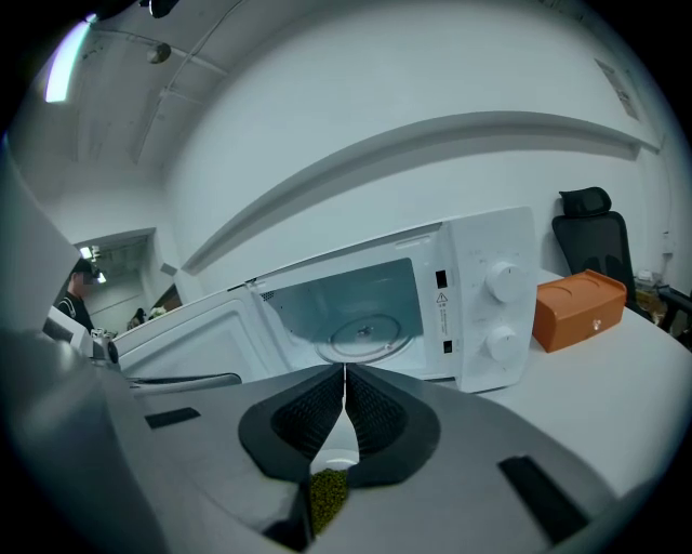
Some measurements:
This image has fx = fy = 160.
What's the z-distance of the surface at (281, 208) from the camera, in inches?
39 inches

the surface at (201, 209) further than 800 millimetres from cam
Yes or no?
Yes

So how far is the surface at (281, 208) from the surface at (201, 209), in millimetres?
885 millimetres

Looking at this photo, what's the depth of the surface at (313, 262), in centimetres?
24 centimetres

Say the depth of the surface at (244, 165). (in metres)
0.85 metres

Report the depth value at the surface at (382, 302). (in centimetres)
50 centimetres

